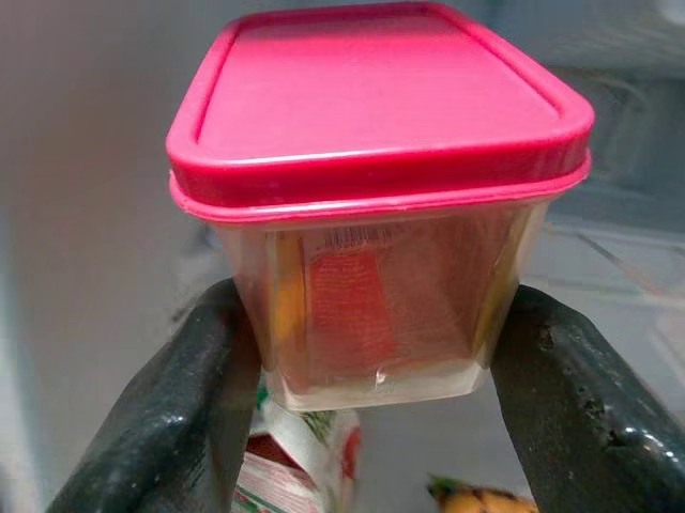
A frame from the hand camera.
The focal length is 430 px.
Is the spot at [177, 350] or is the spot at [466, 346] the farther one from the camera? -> The spot at [466, 346]
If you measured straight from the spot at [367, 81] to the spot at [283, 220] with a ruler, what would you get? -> Approx. 3.8 centimetres
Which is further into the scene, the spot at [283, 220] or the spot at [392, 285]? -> The spot at [392, 285]
